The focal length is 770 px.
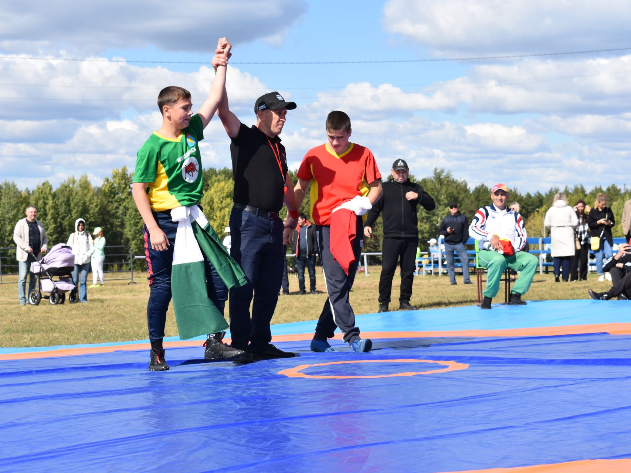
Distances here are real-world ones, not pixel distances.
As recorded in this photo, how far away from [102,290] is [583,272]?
1179cm

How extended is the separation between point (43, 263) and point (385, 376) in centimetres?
1132

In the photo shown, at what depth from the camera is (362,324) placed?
799 centimetres

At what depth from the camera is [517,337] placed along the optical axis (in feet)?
19.7

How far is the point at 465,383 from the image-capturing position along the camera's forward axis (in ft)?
11.7

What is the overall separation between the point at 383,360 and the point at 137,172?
181 cm

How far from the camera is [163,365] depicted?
14.8ft

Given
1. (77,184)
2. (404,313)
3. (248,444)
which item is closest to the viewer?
(248,444)

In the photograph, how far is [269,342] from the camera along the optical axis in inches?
207

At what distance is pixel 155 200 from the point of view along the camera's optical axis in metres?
4.50

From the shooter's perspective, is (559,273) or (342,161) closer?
(342,161)

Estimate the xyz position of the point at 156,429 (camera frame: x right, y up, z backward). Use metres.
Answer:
(-0.58, -0.71, -2.80)

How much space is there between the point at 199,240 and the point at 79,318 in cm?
752

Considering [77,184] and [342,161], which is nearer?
[342,161]

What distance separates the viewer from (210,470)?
7.55 feet

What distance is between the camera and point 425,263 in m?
27.1

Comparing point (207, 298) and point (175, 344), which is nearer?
point (207, 298)

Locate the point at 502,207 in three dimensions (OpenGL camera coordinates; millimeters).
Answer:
(2185, 343, -8969)

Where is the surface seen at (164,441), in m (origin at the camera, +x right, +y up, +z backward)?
(-0.52, -0.70, -2.63)

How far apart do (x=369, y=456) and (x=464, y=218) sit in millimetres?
16011

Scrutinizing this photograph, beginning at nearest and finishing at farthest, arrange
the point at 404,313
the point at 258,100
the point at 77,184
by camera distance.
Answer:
the point at 258,100 < the point at 404,313 < the point at 77,184

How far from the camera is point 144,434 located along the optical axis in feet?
8.96

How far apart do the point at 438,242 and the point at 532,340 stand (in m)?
19.1
